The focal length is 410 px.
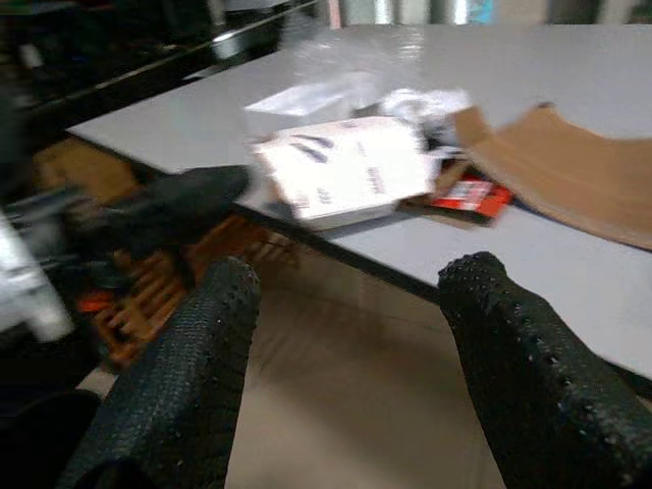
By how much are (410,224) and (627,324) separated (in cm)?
13.8

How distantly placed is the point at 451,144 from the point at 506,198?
0.257ft

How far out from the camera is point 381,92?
0.461 metres

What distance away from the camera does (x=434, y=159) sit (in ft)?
1.016

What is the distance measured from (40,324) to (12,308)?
0.012 m

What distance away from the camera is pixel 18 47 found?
3.126 feet

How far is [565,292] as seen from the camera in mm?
223

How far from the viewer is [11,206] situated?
170 millimetres

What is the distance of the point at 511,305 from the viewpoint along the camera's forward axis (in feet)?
0.240

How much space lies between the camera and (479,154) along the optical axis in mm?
317

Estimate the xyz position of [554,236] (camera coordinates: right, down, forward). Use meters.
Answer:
(0.148, -0.001, 0.261)

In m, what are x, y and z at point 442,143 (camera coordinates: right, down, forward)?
(0.101, -0.082, 0.349)

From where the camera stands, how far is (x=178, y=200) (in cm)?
20.7

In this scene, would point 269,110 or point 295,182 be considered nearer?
point 295,182

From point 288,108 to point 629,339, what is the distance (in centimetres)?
39.9

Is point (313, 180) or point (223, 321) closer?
point (223, 321)

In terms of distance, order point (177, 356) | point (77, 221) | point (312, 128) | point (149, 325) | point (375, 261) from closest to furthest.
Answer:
1. point (177, 356)
2. point (77, 221)
3. point (375, 261)
4. point (312, 128)
5. point (149, 325)

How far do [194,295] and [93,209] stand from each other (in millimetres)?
134

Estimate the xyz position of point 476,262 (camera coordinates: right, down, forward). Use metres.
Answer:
(0.035, 0.005, 0.093)

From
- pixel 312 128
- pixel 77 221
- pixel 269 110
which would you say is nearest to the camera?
pixel 77 221

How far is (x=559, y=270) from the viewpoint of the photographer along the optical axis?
0.777 feet

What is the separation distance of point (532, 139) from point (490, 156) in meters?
0.060

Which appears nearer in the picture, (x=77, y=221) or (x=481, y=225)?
(x=77, y=221)
